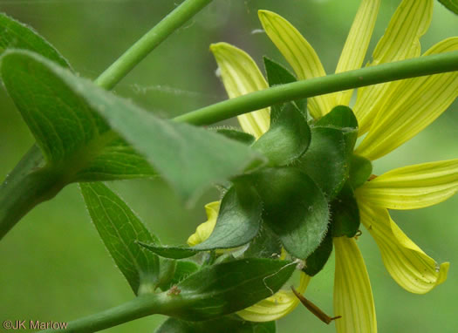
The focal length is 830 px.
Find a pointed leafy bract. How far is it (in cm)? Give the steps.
Pixel: (229, 287)
Endpoints: (171, 302), (295, 266)
Size in the image = sqrt((295 - 171)^2 + (302 - 266)^2) = 129 px
True size ≈ 2.5 cm
Depth = focal length * true size / size in the image = 830 * 2.5 / 129 = 16.1 cm
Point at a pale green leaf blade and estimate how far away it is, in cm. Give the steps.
Pixel: (123, 236)
Endpoints: (92, 183), (153, 288)
Size in the image = sqrt((153 - 92)^2 + (288 - 183)^2) = 121 px
True size ≈ 2.5 cm
Depth = focal length * true size / size in the image = 830 * 2.5 / 121 = 17.1 cm
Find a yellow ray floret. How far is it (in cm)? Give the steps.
Pixel: (297, 57)
Endpoints: (268, 10), (330, 110)
Size in the image = sqrt((330 - 268)^2 + (110 - 10)^2) = 118 px
True size ≈ 2.6 cm
Depth = focal length * true size / size in the image = 830 * 2.6 / 118 = 18.3 cm
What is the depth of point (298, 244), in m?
0.155
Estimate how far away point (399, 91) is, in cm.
17.3
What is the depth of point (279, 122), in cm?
15.8
